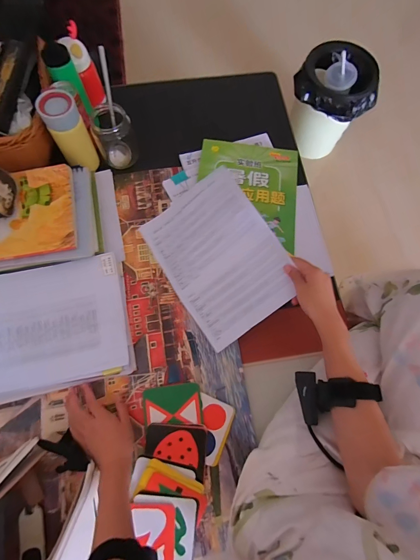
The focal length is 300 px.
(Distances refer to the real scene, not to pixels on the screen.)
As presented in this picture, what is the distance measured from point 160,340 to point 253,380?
183mm

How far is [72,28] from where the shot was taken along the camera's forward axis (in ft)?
1.873

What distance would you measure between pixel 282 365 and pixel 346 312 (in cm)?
19.6

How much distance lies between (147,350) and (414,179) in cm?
111.8

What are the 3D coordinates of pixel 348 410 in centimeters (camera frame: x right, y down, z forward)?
(17.3, 16.4, 37.6)

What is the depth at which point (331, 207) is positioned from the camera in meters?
1.144

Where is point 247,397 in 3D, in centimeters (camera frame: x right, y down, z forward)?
(6.6, 20.7, 52.8)

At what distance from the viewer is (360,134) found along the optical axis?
39.34 inches

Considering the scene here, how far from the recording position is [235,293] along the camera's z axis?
1.754 feet

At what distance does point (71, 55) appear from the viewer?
0.581 meters

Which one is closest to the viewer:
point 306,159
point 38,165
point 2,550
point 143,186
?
point 2,550

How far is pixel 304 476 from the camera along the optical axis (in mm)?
382

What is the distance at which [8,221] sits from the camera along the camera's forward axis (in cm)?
53.9

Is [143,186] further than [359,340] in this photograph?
Yes

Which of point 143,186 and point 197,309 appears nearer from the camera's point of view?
point 197,309

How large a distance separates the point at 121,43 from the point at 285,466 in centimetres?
150.8

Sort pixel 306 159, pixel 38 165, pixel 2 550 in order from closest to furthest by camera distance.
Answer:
pixel 2 550 < pixel 38 165 < pixel 306 159

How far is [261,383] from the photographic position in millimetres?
530

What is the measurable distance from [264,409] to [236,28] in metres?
1.580

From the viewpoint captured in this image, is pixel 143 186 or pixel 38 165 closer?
pixel 38 165

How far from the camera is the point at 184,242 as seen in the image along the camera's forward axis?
22.70 inches

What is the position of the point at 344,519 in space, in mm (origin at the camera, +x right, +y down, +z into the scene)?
(104, 185, 232)

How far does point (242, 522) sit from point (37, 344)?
0.418 meters
